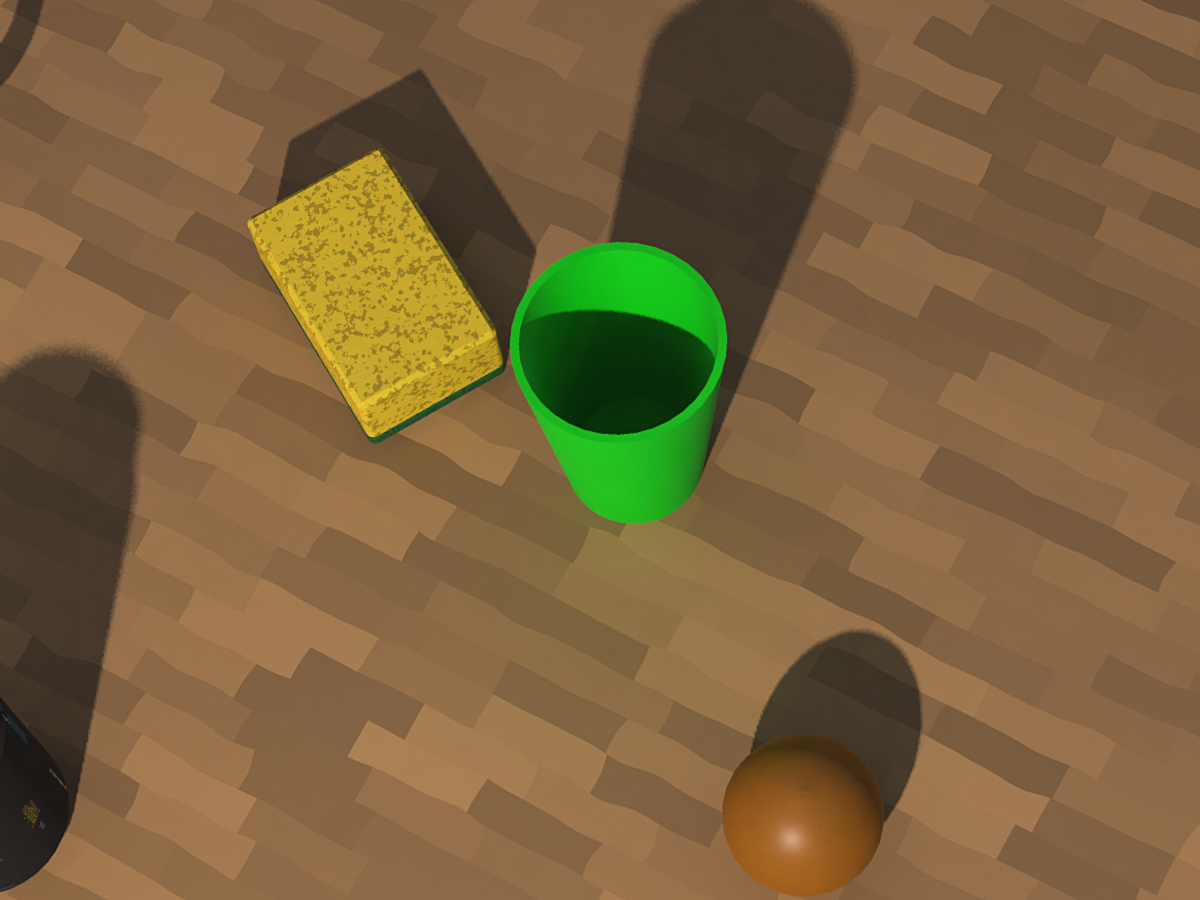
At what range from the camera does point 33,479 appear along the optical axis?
3.921 feet

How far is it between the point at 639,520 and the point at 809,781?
139mm

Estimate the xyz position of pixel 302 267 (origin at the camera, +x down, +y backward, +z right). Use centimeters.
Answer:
(-6.8, -117.6, -11.1)

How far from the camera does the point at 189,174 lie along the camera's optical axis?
123.7cm

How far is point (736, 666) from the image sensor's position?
1152 mm

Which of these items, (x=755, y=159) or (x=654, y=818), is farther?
(x=755, y=159)

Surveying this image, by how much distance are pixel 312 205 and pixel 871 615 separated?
0.853ft

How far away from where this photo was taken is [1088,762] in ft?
3.714

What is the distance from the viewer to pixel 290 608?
117.1cm

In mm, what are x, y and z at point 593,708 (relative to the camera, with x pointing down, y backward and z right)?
(95, -1150, -2)

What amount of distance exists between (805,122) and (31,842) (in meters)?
0.405

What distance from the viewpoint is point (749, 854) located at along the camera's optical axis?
1086mm

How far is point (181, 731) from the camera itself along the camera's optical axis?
45.53 inches

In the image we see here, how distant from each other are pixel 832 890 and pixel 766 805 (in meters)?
0.042

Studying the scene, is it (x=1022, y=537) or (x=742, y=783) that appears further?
(x=1022, y=537)

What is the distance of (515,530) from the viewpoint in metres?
1.176
